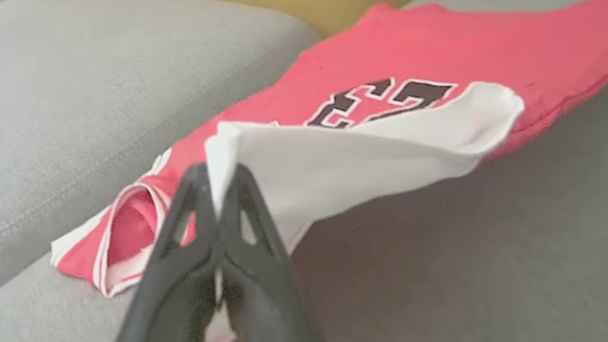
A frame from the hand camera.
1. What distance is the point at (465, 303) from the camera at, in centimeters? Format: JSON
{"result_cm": 26.7}
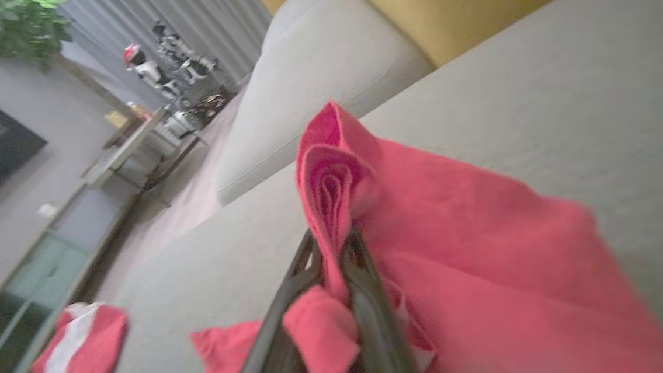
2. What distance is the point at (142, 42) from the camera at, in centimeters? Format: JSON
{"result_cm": 330.4}
